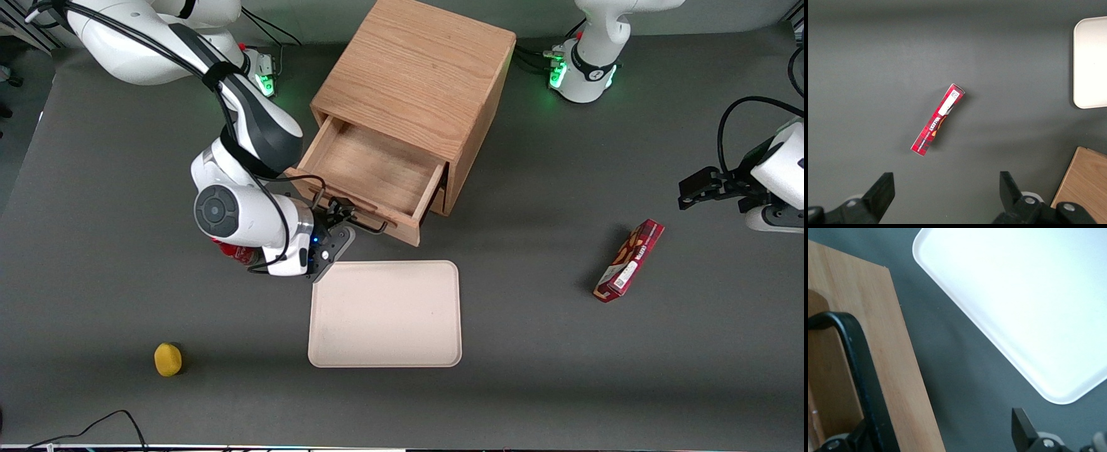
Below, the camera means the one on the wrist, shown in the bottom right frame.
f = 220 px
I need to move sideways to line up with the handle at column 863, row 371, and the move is 4 cm left.
